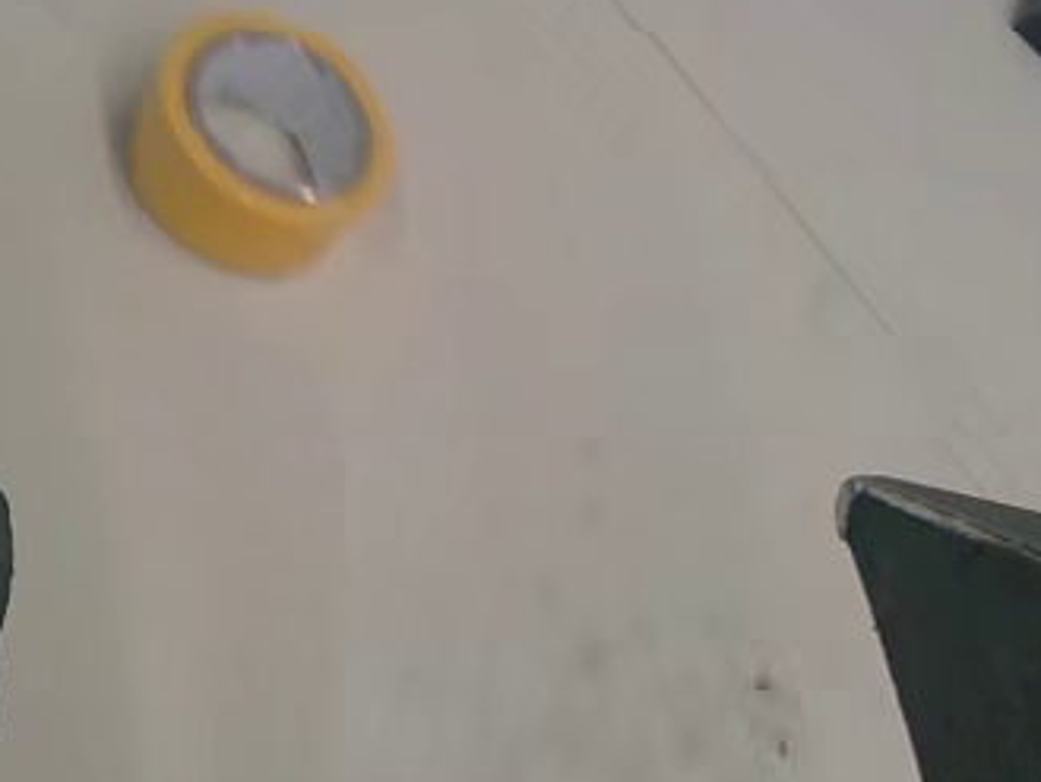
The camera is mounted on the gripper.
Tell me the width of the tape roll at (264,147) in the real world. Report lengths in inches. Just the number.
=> 1.7
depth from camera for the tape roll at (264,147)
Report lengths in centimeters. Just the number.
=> 22.8
